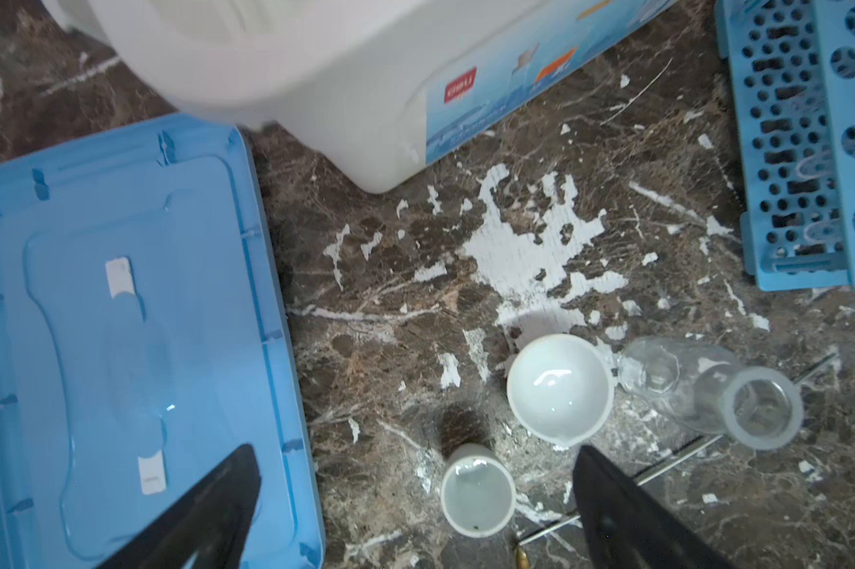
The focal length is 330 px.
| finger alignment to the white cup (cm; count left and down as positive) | [-4.3, 11.9] |
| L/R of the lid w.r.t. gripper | left |
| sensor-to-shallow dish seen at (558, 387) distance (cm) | 21.3 |
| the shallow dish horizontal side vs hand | right |
